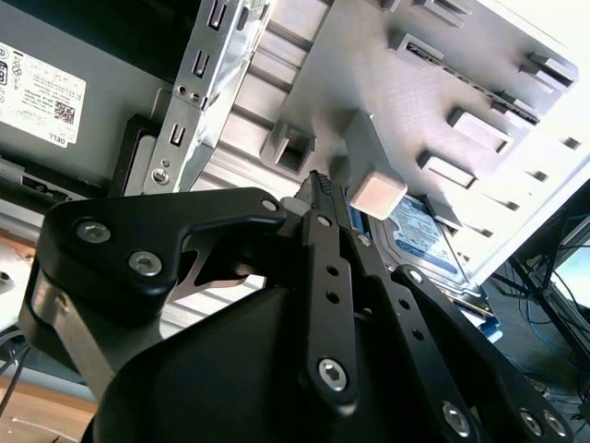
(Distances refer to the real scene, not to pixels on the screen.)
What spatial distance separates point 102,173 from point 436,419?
0.21 meters

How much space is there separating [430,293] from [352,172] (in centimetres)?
16.3

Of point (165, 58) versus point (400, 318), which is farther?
point (165, 58)

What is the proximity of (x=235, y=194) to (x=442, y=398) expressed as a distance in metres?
0.07

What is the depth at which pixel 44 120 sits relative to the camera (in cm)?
19.5

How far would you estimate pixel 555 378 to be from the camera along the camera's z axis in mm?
1751

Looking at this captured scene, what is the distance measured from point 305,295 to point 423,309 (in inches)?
1.77

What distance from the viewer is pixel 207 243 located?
0.315 ft

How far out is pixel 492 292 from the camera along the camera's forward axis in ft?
4.88

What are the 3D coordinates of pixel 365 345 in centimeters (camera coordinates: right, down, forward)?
(1.6, 2.9, 8.4)

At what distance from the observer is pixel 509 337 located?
5.280 feet

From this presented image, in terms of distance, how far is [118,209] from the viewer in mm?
83

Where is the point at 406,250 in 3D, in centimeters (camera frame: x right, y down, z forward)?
(8.3, 2.3, 27.1)

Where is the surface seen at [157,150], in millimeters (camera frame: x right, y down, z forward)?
(-71, -35, 189)

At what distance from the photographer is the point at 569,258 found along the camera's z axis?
1.24 metres

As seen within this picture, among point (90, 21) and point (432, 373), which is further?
point (90, 21)

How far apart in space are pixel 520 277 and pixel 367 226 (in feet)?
3.71

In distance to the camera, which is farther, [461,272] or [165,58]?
[461,272]

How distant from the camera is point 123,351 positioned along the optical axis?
6.8cm

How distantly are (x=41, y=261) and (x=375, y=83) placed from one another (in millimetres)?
306

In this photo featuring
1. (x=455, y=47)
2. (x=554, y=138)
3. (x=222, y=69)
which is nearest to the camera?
(x=222, y=69)

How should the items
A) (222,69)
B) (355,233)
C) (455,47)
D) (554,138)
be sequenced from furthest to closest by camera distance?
(554,138), (455,47), (222,69), (355,233)

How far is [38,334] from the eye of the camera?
8.3 centimetres
